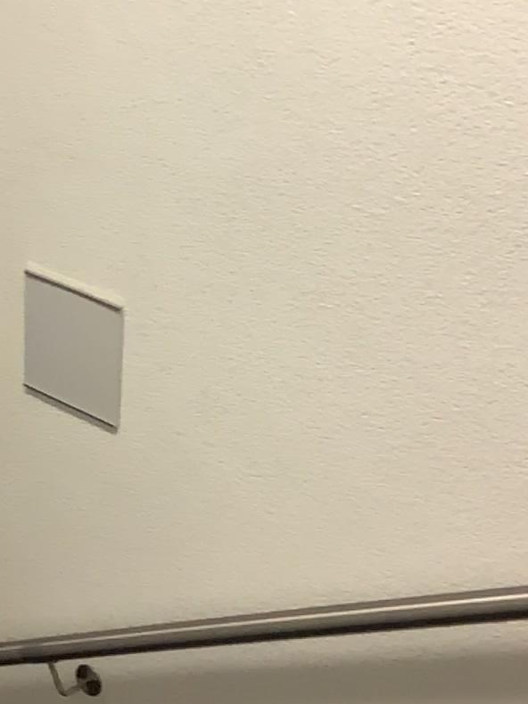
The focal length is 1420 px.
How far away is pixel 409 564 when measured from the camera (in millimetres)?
2017

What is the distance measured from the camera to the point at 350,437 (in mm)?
2001

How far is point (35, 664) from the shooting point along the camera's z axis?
256 centimetres

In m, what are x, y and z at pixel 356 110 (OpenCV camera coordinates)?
(0.12, -0.31, 1.82)

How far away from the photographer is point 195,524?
223 centimetres

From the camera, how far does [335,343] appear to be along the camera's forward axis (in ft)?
6.44

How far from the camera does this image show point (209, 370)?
2.12m

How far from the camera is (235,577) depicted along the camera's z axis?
7.27ft

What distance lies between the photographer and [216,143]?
197cm

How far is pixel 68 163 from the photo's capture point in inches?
85.0
